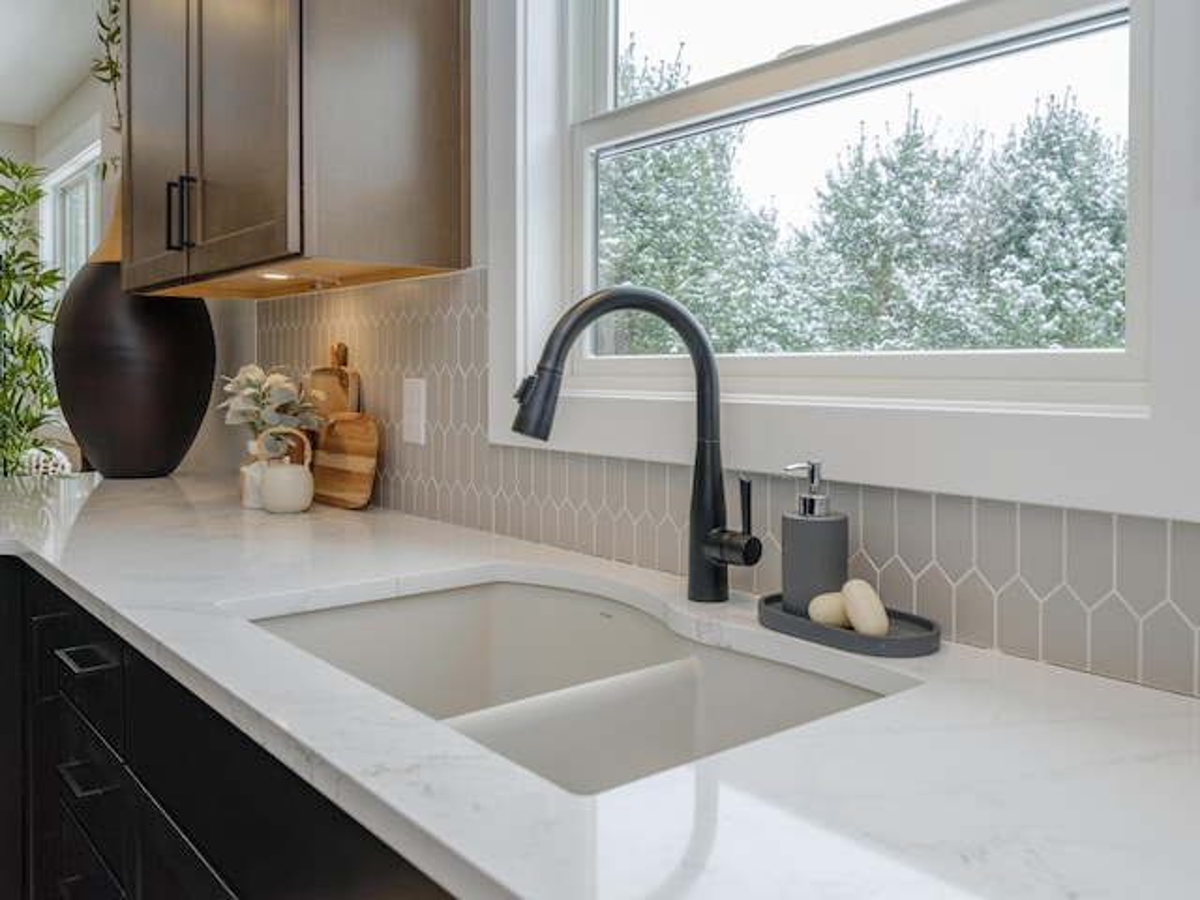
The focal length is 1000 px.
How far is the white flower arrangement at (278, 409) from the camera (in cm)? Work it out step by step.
Edges: (218, 409), (326, 409)
Real size ≈ 22.3 cm
Apparent size = 326 − 218 = 108 px
Depth = focal length × real size / apparent size = 1000 × 22.3 / 108 = 206.5 cm
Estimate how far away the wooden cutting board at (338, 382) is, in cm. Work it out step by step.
Edges: (336, 342), (335, 413)
Real size ≈ 15.6 cm
Apparent size = √((336 − 335)² + (413 − 342)²) = 71 px
Depth = focal length × real size / apparent size = 1000 × 15.6 / 71 = 219.7 cm
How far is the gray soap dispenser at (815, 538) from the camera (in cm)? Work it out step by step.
Edges: (805, 462), (805, 616)
Real size ≈ 17.0 cm
Apparent size = 616 − 462 = 154 px
Depth = focal length × real size / apparent size = 1000 × 17.0 / 154 = 110.4 cm
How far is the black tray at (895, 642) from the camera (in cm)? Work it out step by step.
Edges: (757, 615), (941, 639)
Real size ≈ 19.4 cm
Apparent size = √((941 − 757)² + (639 − 615)²) = 186 px
Depth = focal length × real size / apparent size = 1000 × 19.4 / 186 = 104.3 cm
